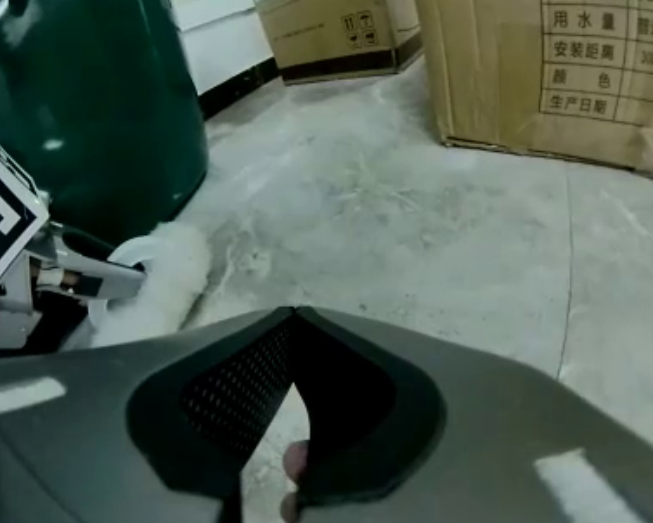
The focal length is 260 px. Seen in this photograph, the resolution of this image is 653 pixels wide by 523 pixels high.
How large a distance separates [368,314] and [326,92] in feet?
2.01

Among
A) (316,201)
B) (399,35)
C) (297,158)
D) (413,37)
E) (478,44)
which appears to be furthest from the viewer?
(413,37)

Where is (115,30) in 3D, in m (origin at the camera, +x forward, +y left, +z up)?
(0.186, 0.278, 0.279)

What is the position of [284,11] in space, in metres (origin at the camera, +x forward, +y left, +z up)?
(0.524, 0.110, 0.711)

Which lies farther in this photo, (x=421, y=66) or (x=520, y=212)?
(x=421, y=66)

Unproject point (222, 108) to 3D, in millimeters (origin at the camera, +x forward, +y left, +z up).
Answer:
(819, 394, 561)

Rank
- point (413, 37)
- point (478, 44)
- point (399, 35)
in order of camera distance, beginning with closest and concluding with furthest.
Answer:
point (478, 44) < point (399, 35) < point (413, 37)

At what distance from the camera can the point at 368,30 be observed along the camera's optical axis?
18.88 inches

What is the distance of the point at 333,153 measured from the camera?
0.39 meters

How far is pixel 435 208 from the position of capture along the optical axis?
10.46 inches

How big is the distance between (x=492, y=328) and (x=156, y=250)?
30.2 centimetres

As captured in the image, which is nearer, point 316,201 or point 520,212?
point 520,212

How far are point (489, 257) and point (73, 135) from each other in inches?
18.77

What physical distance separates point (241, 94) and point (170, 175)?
71.8cm

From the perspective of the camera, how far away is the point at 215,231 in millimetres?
347

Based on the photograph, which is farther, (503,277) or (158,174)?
(158,174)

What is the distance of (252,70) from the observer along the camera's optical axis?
83.3 cm

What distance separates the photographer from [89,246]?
0.21 metres

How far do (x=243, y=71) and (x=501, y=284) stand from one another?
107.7 centimetres

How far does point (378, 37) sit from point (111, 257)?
0.70 meters

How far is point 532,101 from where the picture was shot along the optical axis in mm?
206

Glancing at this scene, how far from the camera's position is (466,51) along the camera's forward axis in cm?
19.9

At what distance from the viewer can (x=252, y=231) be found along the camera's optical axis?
1.071ft
